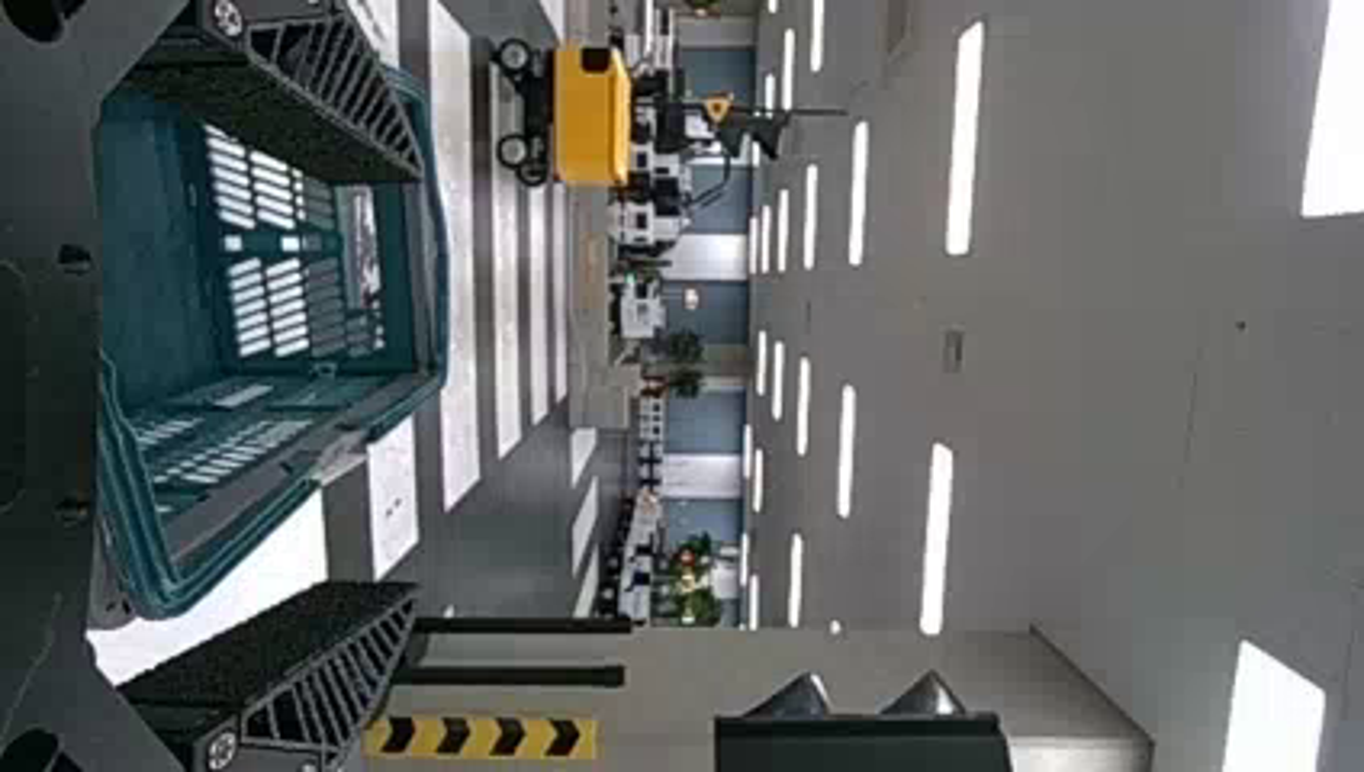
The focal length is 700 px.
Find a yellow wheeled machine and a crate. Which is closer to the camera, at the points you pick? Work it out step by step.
Yellow wheeled machine: pixel (571, 143), depth ≈ 399.2 cm
Crate: pixel (271, 345), depth ≈ 46.8 cm
Depths: 46.8 < 399.2
Closer to the camera: crate
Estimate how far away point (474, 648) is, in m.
2.96
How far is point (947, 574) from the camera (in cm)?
415.2
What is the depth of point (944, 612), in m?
4.17
